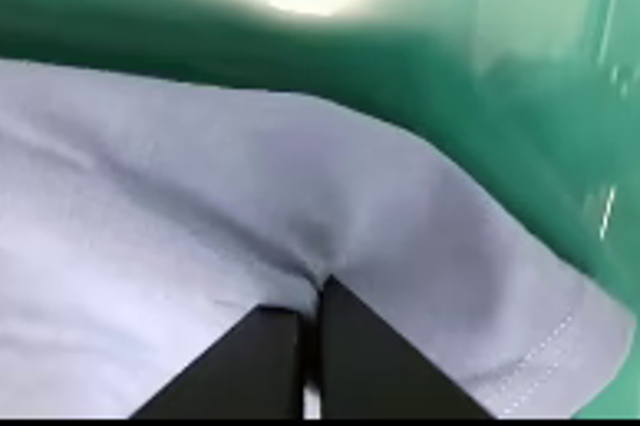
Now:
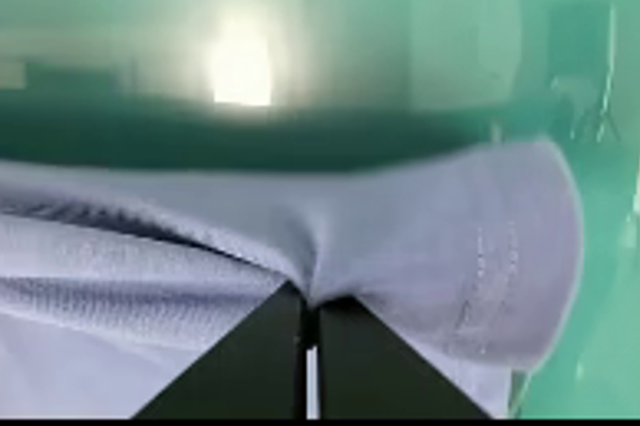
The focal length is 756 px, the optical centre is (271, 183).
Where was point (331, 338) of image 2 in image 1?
on the gripper
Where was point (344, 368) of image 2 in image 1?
on the gripper
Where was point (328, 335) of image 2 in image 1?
on the gripper
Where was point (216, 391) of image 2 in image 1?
on the gripper
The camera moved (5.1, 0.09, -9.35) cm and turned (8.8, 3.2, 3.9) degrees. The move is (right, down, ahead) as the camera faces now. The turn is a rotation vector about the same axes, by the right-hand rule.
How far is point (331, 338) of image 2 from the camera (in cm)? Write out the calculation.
Match in image 1: it moves with the camera, so can't triangulate
Depth ~ 13.4 cm
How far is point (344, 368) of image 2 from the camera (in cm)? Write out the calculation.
Match in image 1: it moves with the camera, so can't triangulate
Depth ~ 12.3 cm
